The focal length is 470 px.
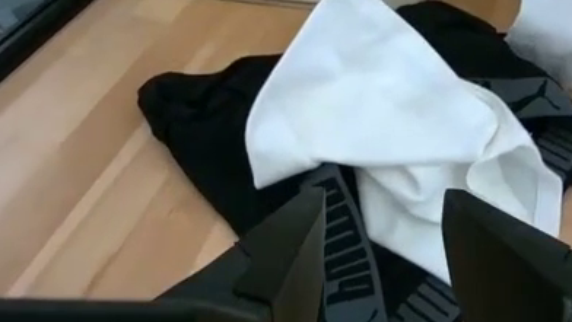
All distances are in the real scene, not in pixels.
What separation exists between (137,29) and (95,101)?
3.66 inches

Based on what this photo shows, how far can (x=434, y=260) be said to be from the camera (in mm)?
254

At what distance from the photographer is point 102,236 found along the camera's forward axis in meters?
0.303

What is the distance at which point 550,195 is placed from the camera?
25.4 cm

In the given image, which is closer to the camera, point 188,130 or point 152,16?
point 188,130

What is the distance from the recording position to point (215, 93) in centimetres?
34.2

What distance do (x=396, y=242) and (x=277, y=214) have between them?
186 mm

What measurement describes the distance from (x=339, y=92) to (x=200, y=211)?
0.119m

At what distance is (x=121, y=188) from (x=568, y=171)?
283 millimetres

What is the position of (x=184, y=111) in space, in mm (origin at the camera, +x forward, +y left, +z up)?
(335, 70, 35)

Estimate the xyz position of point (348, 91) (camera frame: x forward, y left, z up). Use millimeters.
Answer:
(250, -34, 38)

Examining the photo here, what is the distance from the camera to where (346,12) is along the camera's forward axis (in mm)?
265

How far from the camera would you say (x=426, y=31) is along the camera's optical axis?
32.4 cm

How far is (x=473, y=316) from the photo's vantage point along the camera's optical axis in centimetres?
8.5

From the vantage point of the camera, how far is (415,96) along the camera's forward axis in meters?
0.242

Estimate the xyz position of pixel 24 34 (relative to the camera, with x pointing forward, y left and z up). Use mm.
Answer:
(430, 231, 113)

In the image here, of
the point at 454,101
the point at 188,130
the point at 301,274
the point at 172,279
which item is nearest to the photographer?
the point at 301,274

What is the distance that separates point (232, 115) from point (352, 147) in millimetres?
109

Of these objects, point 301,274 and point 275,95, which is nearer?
point 301,274

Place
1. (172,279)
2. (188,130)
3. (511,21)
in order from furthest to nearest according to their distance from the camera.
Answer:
(511,21) → (188,130) → (172,279)

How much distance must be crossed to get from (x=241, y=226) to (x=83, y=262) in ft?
0.312

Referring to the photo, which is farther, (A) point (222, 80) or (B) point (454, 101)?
(A) point (222, 80)

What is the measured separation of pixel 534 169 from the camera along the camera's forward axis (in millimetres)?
248
